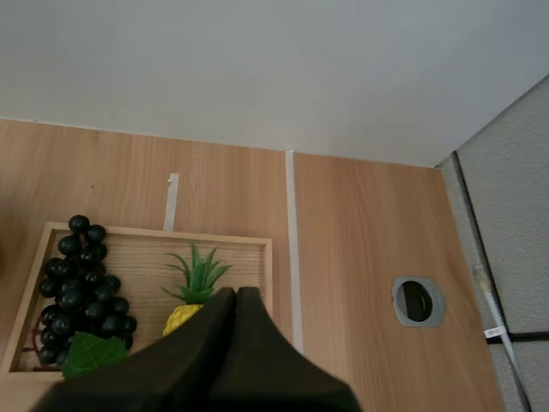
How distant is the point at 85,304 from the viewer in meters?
0.321

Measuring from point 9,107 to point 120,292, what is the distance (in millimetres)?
282

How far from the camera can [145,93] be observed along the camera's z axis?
0.402m

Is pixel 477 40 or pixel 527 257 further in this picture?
pixel 527 257

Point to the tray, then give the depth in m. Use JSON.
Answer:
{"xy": [250, 251], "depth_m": 0.427}

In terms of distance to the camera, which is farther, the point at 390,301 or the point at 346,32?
the point at 390,301

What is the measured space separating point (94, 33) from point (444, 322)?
543 mm

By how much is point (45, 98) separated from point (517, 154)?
0.603 metres

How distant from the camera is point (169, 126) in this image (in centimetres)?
46.0

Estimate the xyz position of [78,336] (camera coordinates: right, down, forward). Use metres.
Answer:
(-0.178, 0.114, 0.295)

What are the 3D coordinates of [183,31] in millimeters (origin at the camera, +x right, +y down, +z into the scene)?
(-92, -175, 324)

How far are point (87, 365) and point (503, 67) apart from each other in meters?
0.533

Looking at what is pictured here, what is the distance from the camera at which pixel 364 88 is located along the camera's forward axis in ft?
1.314

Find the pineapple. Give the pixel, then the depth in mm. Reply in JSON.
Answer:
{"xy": [196, 287], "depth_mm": 346}

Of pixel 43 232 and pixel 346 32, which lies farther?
pixel 43 232

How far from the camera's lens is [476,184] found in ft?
1.616

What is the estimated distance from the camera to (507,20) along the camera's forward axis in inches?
12.57

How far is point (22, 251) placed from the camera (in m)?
0.377

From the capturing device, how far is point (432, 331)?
1.462 ft
